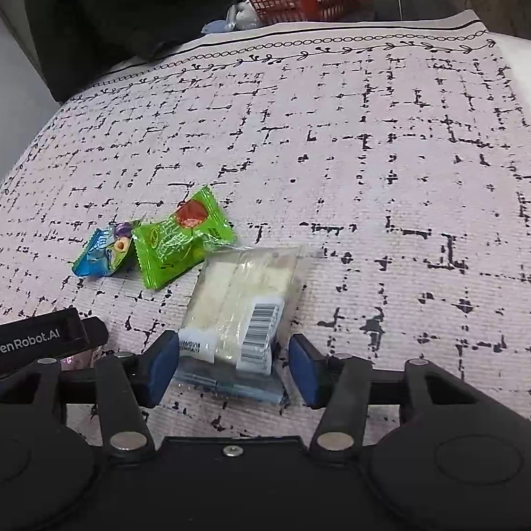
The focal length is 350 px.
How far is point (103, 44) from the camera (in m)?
0.436
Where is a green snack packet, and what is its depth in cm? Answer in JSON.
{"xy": [171, 245], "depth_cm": 21.8}
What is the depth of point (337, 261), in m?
0.181
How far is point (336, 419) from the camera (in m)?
0.063
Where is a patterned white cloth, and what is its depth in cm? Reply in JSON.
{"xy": [391, 151], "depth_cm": 20.8}
